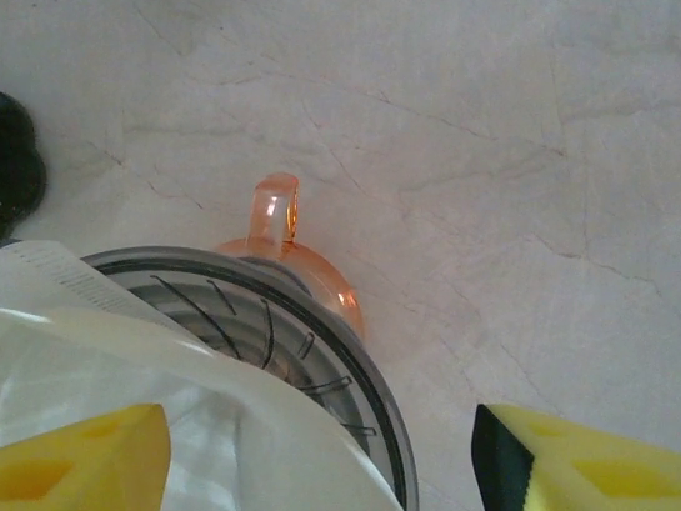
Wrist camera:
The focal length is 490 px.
Can you tell how far pixel (291, 21) is from the camera? 0.259 m
How distant is pixel (64, 128) from pixel (291, 21)? 0.137 m
camera to pixel (64, 128) distance pls 0.257 m
Checking: how far is pixel (173, 3) from my camera right now? 0.257 m
What distance is pixel (379, 282) from the camera at? 0.264 m
I'm wondering how far pixel (476, 244) is from pixel (244, 45). 0.164 m
please estimate depth for pixel (476, 244) 0.265 m
